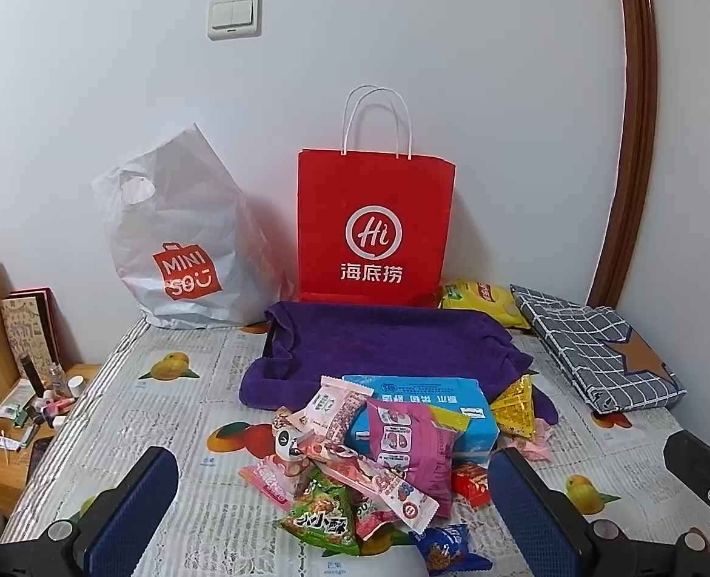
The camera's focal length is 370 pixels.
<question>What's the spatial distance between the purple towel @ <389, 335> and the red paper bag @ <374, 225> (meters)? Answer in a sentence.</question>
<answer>The 3D distance between the purple towel @ <389, 335> and the red paper bag @ <374, 225> comes to 0.169 m.</answer>
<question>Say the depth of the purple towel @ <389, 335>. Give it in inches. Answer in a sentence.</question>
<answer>The z-distance from the camera to the purple towel @ <389, 335> is 22.5 in.</answer>
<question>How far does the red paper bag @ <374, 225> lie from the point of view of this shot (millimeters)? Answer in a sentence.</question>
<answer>In camera coordinates, the red paper bag @ <374, 225> has a depth of 551 mm.</answer>
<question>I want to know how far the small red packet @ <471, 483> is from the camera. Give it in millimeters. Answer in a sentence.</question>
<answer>Seen from the camera, the small red packet @ <471, 483> lies at a depth of 291 mm.</answer>
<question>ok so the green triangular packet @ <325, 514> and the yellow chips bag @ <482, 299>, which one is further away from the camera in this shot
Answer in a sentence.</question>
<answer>Depth comparison of the green triangular packet @ <325, 514> and the yellow chips bag @ <482, 299>: the farther is the yellow chips bag.</answer>
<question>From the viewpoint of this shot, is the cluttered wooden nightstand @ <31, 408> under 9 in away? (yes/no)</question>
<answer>no</answer>
